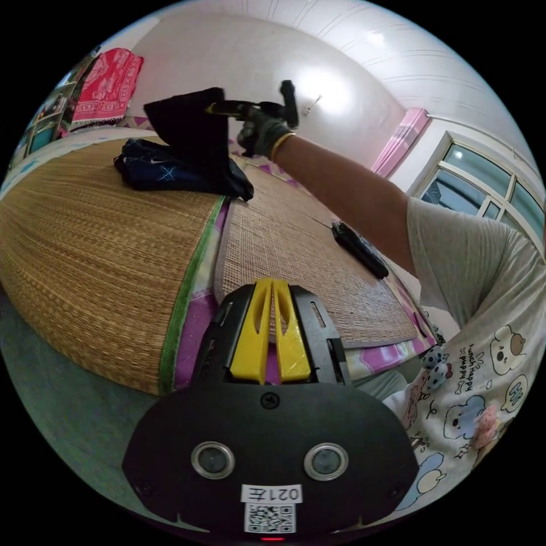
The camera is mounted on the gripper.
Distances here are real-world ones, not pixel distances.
Measured point to point, the spot at (218, 226) and the spot at (416, 285) are 1634 millimeters apart.
Between the spot at (416, 285) and the spot at (218, 226), the one closer to the camera is the spot at (218, 226).
The actual distance between the spot at (182, 322) and the spot at (207, 207) is close to 324 millimeters.
